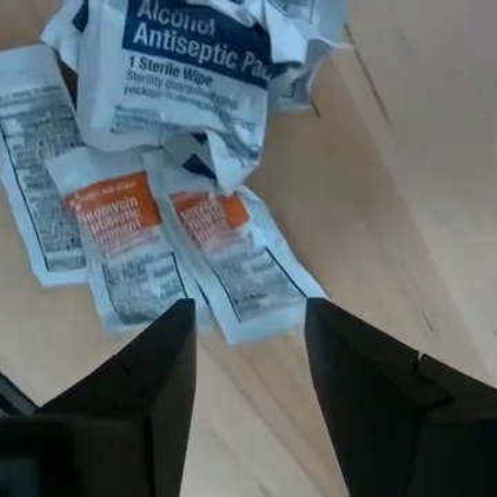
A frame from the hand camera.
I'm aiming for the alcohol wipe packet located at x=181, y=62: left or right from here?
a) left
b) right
a
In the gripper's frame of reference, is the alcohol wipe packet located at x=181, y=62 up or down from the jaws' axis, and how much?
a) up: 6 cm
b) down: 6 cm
a
